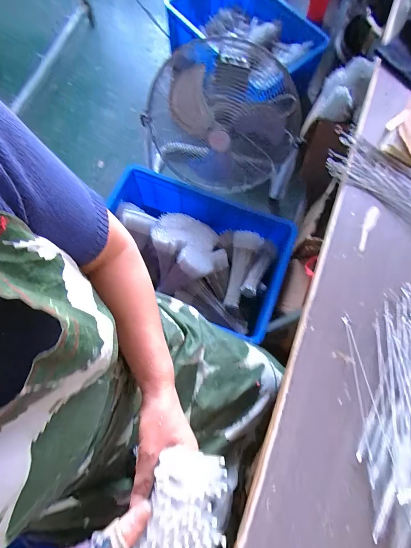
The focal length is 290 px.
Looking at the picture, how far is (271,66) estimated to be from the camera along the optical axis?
87.4cm

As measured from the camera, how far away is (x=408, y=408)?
36.3 cm

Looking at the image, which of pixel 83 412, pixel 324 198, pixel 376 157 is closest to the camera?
pixel 83 412

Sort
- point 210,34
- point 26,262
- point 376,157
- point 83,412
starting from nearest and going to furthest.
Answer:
1. point 26,262
2. point 83,412
3. point 376,157
4. point 210,34

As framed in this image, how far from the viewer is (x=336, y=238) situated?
1.464 feet

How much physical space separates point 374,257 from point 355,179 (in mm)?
128

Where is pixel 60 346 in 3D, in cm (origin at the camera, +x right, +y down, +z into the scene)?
(-7.6, 3.8, 15.1)

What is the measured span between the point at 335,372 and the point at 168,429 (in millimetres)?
229

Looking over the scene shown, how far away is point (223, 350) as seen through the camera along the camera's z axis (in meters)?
0.488

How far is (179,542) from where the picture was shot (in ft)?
0.736

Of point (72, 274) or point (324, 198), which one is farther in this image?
point (324, 198)

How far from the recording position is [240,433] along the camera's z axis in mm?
458

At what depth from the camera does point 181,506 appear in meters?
0.239

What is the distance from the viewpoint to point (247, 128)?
3.201 ft

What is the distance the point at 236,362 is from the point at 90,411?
0.261 meters

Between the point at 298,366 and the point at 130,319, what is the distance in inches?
9.14

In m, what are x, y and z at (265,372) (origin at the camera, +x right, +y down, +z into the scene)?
(0.102, 0.168, 0.493)

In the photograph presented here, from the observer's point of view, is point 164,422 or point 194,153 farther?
point 194,153

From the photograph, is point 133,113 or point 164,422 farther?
point 133,113

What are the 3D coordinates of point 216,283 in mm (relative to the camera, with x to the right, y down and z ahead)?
(35, 31, 919)

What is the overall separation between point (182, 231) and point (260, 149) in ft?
1.490

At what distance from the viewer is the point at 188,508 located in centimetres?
23.9

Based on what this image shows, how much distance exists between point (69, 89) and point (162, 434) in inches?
68.56
